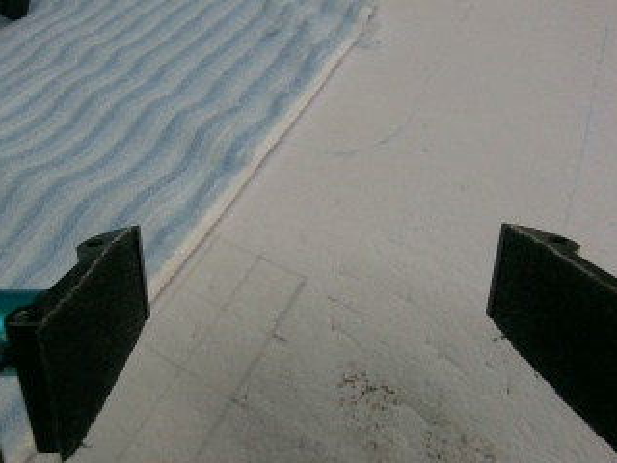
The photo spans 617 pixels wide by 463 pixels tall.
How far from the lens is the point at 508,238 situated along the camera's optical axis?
9.5 centimetres

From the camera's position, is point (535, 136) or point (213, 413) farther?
point (535, 136)

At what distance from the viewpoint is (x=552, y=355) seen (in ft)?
0.272

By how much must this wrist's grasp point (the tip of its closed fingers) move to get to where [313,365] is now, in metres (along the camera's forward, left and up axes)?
(0.019, -0.002, -0.036)

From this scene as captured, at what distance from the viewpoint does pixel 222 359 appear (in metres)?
0.134

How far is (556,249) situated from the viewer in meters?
0.082

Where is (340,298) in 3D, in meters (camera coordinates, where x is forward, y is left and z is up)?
(0.146, -0.011, -0.023)

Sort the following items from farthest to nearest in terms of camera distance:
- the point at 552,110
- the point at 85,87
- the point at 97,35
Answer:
the point at 97,35
the point at 85,87
the point at 552,110

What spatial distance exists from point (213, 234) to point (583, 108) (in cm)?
17.5

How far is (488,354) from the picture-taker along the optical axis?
13.3 centimetres

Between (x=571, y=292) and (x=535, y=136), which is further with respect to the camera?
(x=535, y=136)

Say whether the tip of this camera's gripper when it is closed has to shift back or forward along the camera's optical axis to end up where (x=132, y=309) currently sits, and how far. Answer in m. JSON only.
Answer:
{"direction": "back", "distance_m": 0.024}

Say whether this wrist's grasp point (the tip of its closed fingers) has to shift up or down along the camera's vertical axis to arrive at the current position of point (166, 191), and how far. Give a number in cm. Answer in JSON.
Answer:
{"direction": "up", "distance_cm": 2.4}

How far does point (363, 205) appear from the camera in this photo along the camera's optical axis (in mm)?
170

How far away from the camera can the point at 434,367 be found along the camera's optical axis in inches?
5.16

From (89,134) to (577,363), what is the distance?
21.4 centimetres

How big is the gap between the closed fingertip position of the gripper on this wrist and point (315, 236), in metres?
0.049

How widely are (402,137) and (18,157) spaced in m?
0.184

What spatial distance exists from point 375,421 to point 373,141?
0.118m

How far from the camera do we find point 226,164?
186mm

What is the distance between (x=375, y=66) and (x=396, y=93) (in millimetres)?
26

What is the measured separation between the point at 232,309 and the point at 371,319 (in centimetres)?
4.7

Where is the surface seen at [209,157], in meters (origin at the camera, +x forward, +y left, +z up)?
(0.189, 0.046, 0.034)

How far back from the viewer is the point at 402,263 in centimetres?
15.3

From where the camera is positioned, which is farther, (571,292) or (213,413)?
(213,413)

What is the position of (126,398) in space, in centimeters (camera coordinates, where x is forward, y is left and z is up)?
(12.6, 5.7, -5.2)

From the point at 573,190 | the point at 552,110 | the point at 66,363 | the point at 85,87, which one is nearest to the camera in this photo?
the point at 66,363
